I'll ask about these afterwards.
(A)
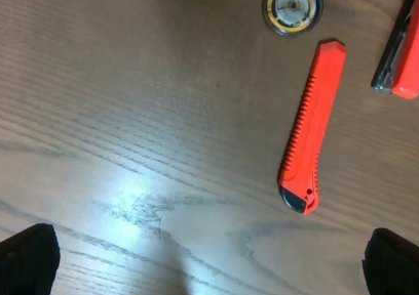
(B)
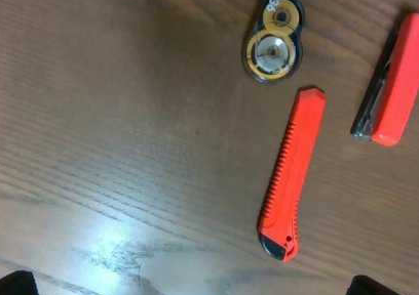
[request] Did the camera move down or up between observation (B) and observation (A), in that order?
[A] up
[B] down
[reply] B
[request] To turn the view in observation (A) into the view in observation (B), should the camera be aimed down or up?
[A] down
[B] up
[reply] B
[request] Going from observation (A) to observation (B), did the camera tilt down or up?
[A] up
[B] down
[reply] A
